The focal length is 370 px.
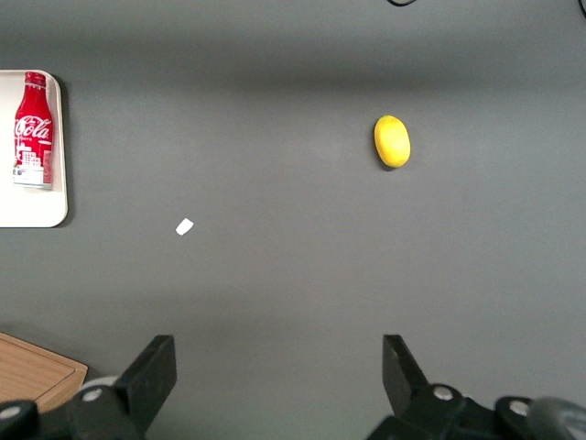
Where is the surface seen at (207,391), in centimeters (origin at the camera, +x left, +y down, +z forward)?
(15.5, 29.7, 62.2)

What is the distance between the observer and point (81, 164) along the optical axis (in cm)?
57.2

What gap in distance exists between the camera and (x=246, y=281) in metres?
0.595

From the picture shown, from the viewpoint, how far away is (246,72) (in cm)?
55.9

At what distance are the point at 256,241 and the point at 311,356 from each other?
0.217 metres

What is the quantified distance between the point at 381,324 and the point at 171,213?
1.279ft

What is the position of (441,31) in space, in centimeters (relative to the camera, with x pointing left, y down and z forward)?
(-21.8, -28.2, 55.7)

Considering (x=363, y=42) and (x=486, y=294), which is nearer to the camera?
(x=363, y=42)

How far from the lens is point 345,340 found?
612mm

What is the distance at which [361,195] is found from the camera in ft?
1.898

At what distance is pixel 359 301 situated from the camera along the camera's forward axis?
0.602m

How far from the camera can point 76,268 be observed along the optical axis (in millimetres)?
591

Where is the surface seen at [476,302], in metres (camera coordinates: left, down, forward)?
(-0.295, 0.141, 0.606)

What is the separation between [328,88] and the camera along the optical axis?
563 millimetres

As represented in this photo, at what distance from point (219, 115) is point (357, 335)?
423 mm

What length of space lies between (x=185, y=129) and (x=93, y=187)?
0.172m

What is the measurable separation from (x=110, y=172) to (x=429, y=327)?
0.576 metres

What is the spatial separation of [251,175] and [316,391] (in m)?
0.383

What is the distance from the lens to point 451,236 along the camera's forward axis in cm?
58.9
